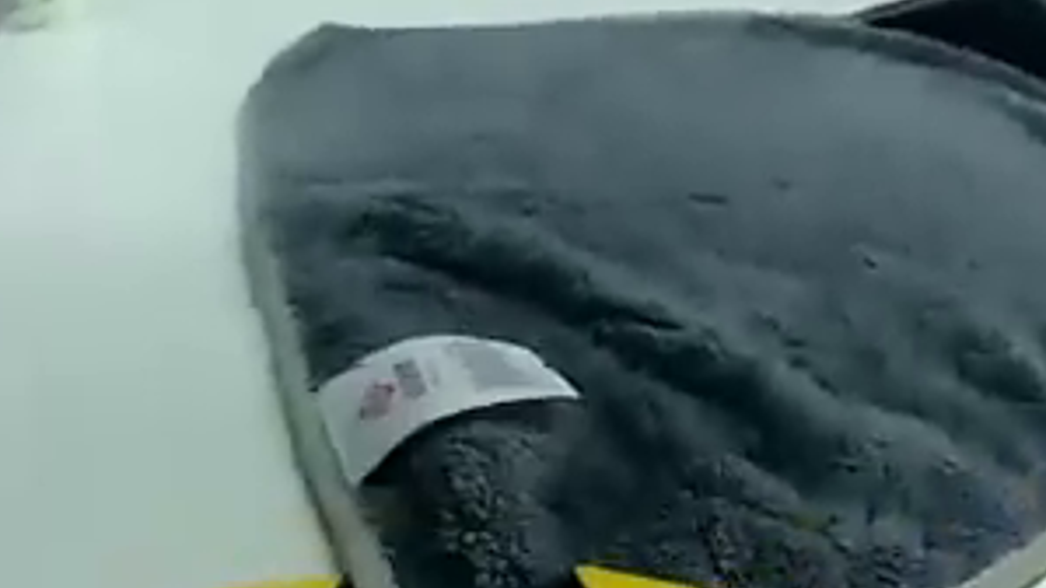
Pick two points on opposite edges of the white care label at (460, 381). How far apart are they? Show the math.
Actual span ≈ 5.0 cm
Opposite edges: (328, 434), (533, 352)
Span in the image = √((533 − 328)² + (434 − 352)²) = 221 px
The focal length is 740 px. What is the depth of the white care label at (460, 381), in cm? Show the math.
Depth = focal length × actual span / span in the image = 740 × 5.0 / 221 = 16.7 cm
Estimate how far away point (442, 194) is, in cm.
22.6
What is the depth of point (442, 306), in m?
0.182
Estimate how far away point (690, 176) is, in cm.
23.3
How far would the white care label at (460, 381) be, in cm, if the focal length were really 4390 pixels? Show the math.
Depth = focal length × actual span / span in the image = 4390 × 5.0 / 221 = 99.3 cm
